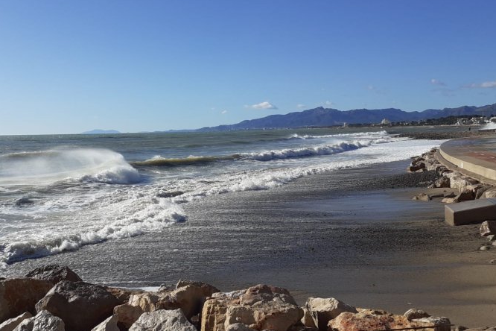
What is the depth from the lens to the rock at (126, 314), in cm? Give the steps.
Edges: (113, 312), (144, 312)
Physical size across the line of sight ~ 24.3 cm
Apparent size = 144 - 113 = 31 px
Focal length ~ 470 px
Depth = focal length * physical size / apparent size = 470 * 24.3 / 31 = 368.4 cm
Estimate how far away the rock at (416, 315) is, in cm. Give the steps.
Edges: (403, 315), (426, 311)
Physical size across the line of sight ~ 17.0 cm
Apparent size = sqrt((426 - 403)**2 + (315 - 311)**2) = 23 px
Depth = focal length * physical size / apparent size = 470 * 17.0 / 23 = 347.4 cm
